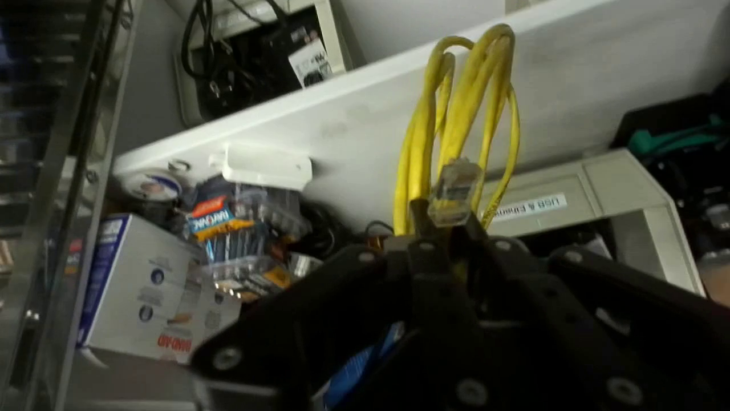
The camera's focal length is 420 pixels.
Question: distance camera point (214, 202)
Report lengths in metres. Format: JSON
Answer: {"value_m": 0.379}

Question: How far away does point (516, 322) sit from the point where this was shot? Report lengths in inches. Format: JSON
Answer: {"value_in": 3.9}

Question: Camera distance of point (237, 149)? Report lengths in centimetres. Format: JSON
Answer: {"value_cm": 35.7}

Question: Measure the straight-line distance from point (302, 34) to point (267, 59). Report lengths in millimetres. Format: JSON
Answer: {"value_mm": 55}

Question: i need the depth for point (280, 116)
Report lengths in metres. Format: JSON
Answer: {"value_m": 0.331}

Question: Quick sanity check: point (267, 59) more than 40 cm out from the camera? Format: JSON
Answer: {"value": true}

